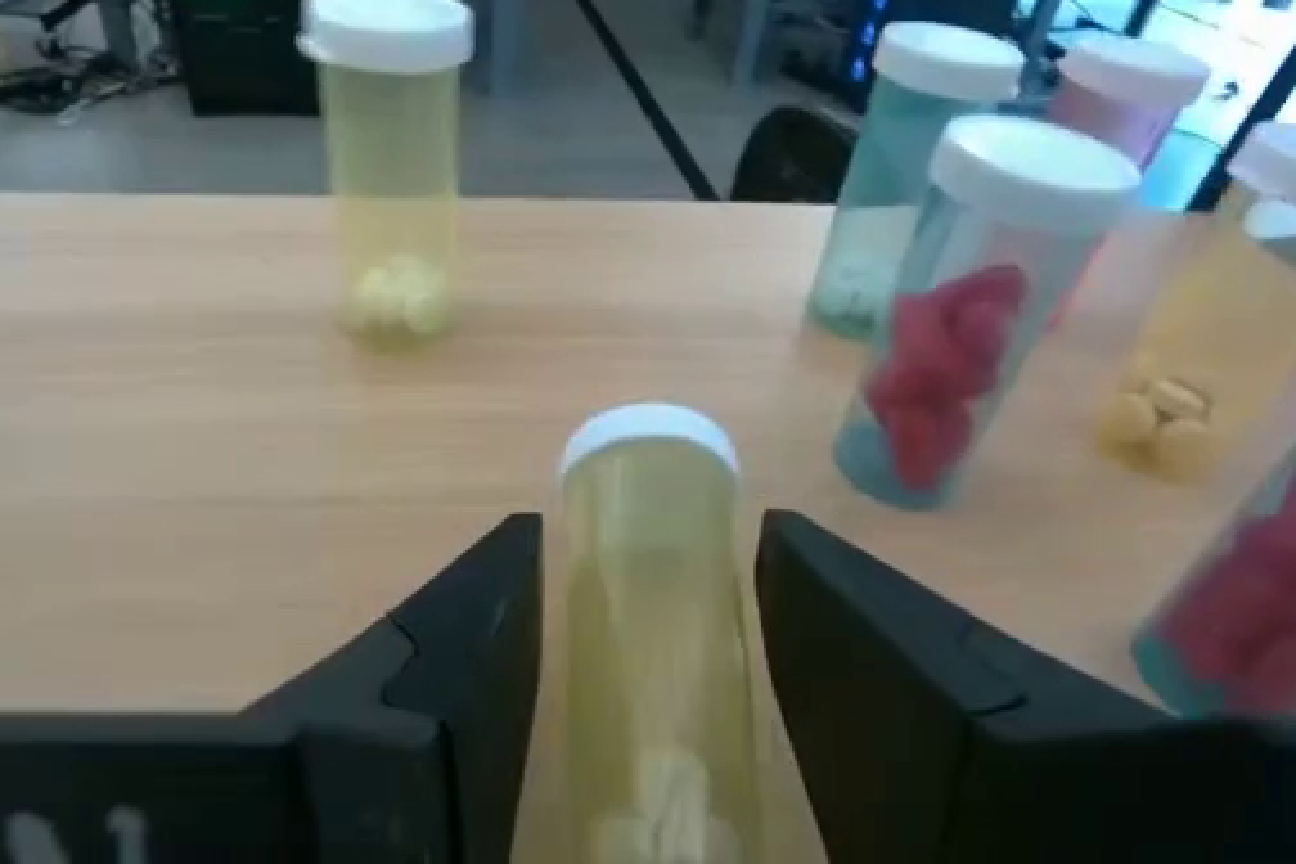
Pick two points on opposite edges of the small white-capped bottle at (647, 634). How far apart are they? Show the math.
Physical span ~ 2.1 cm
Opposite edges: (568, 635), (743, 633)
Span in pixels = sqrt((743 - 568)**2 + (635 - 633)**2) = 175 px
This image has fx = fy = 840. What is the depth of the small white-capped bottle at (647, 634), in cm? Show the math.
Distance = focal length * physical span / span in pixels = 840 * 2.1 / 175 = 10.1 cm
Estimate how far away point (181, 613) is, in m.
0.121
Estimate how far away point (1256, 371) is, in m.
0.149
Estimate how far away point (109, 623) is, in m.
0.118
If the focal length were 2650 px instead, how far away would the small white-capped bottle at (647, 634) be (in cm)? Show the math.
Distance = focal length * physical span / span in pixels = 2650 * 2.1 / 175 = 31.8 cm
